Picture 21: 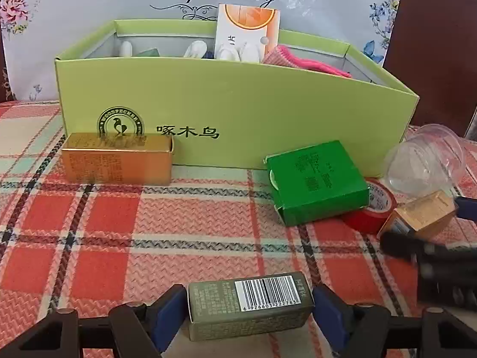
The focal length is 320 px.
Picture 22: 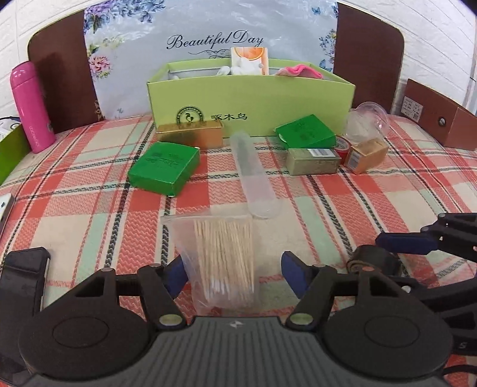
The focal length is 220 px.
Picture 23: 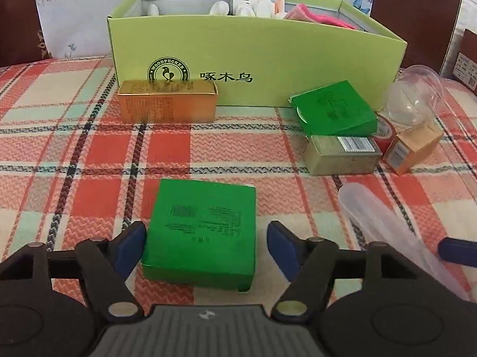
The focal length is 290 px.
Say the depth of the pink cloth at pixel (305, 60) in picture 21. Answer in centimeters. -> 19.8 cm
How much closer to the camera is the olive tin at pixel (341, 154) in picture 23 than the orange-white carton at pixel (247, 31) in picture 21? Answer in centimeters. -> 9.6 cm
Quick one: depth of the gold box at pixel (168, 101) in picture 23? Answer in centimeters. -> 22.8 cm
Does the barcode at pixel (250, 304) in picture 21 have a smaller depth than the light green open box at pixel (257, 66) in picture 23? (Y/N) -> Y
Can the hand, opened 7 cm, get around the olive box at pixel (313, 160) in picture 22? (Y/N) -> Y
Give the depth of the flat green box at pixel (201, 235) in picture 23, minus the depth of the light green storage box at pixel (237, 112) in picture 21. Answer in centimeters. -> -7.9 cm
